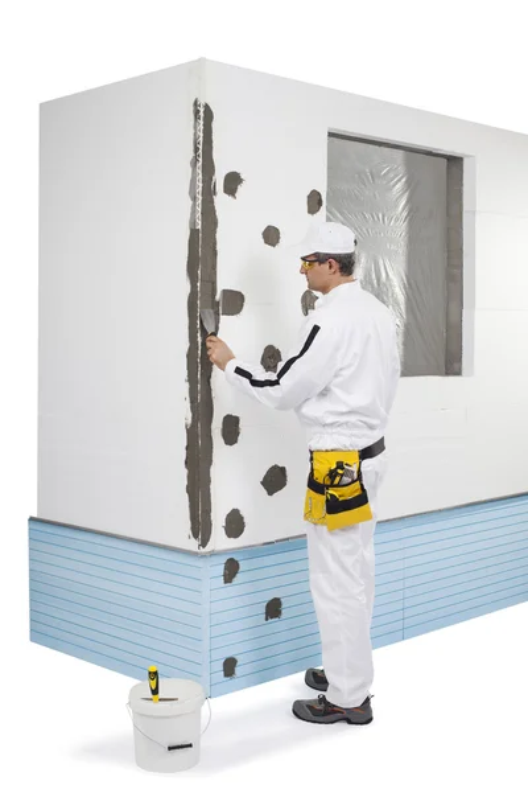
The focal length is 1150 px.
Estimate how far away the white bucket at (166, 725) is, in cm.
360.7
